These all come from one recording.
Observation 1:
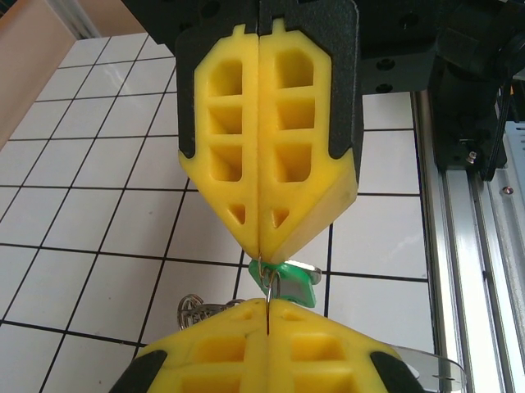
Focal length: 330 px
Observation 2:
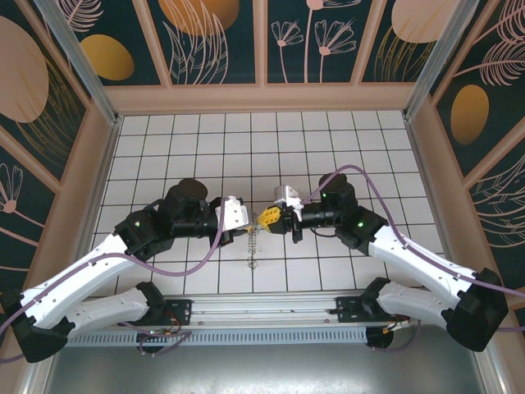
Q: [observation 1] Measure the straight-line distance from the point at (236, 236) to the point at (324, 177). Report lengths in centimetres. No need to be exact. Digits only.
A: 3
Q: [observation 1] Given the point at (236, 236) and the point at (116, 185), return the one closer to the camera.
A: point at (236, 236)
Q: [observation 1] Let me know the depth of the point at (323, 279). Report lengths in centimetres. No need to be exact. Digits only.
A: 35
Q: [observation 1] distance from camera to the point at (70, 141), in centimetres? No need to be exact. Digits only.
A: 56
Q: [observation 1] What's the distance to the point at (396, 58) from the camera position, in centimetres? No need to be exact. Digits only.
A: 12
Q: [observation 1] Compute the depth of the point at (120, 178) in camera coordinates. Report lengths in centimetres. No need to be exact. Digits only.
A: 49
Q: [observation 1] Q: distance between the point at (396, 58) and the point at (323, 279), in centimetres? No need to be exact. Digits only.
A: 27
